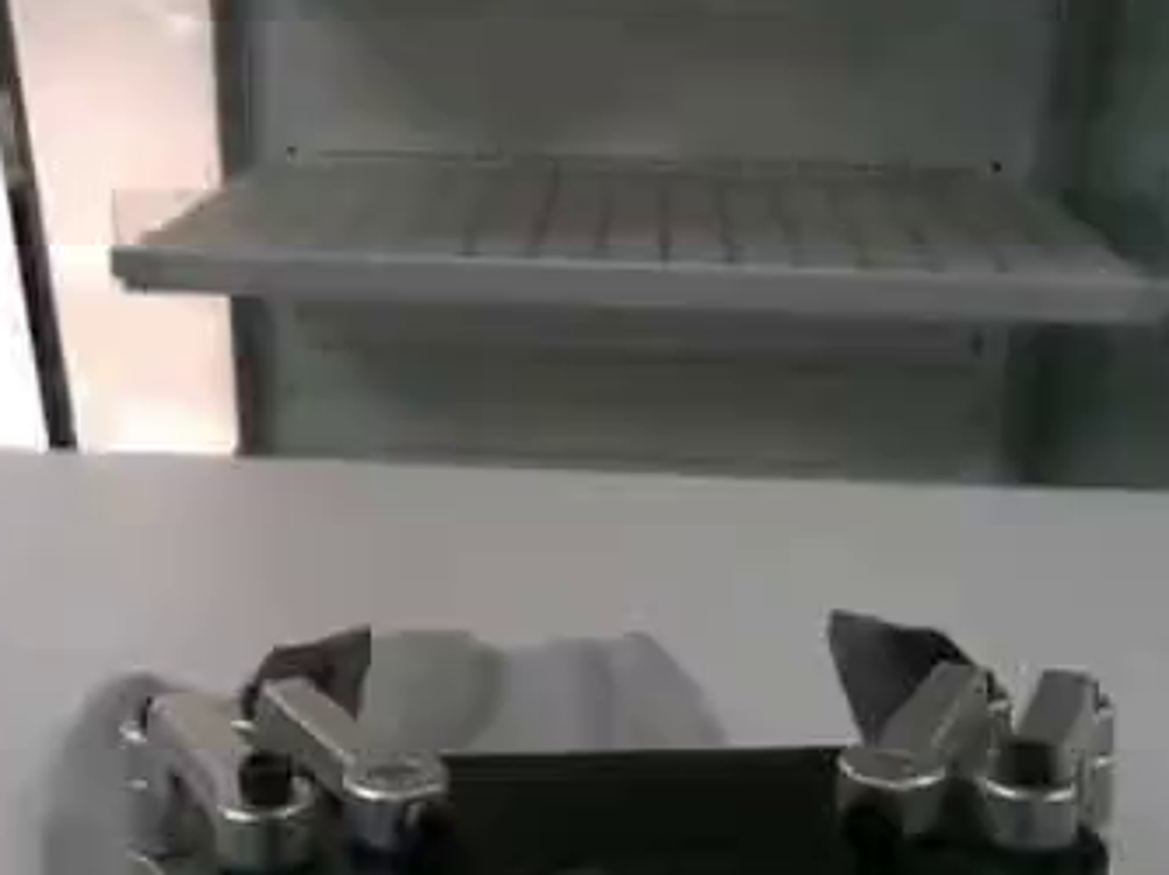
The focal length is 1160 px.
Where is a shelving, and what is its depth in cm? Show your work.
Location: (586, 236)
Edges: (177, 220), (1115, 252)
Apparent size = √((1115 − 177)² + (252 − 220)²) = 939 px
True size ≈ 85.7 cm
Depth = focal length × true size / apparent size = 1160 × 85.7 / 939 = 105.9 cm
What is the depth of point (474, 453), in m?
1.423
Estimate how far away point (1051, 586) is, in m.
0.393
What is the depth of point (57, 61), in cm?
153.3
